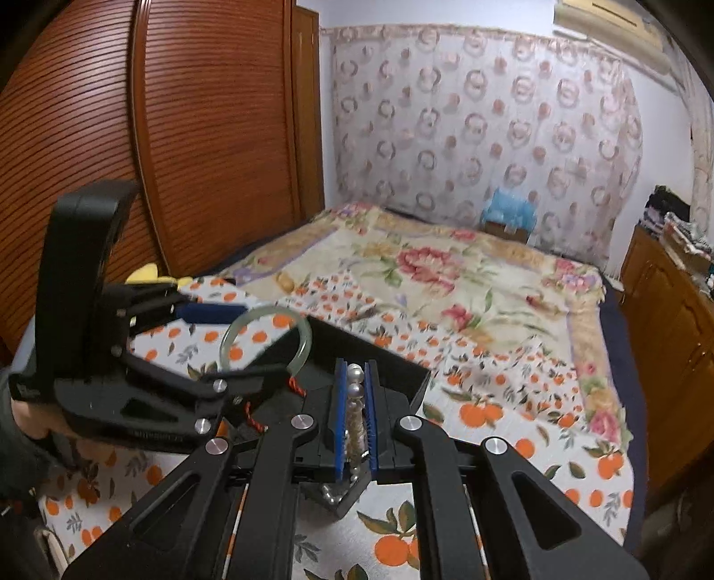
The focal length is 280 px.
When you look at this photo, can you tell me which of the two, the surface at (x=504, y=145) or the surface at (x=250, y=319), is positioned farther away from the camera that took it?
surface at (x=504, y=145)

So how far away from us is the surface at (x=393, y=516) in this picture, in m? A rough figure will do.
0.16

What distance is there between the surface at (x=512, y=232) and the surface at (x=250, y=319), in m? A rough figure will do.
1.74

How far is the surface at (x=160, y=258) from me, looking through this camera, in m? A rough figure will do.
0.78

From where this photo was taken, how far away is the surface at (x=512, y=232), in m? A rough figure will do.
1.50

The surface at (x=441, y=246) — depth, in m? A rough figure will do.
1.13

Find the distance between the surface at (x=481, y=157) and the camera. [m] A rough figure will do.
1.53

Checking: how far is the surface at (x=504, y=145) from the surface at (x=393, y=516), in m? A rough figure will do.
1.97

